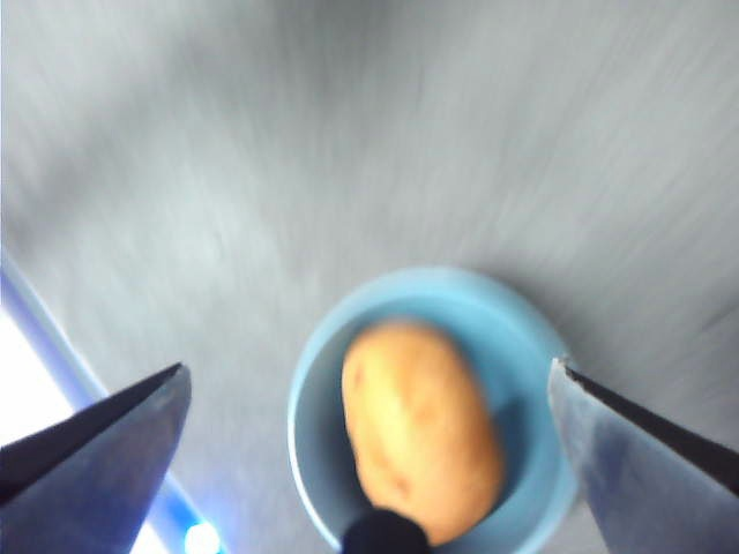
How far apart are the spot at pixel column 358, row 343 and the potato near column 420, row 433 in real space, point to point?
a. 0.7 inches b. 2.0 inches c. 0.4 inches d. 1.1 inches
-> b. 2.0 inches
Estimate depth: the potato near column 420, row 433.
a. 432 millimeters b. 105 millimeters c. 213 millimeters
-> c. 213 millimeters
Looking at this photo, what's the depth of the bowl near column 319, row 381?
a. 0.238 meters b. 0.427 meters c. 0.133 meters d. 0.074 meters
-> a. 0.238 meters
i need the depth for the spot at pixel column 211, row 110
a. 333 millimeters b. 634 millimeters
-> a. 333 millimeters
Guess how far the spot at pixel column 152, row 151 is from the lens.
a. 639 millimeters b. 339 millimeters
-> b. 339 millimeters
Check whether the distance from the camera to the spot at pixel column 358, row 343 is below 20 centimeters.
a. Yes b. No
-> b. No
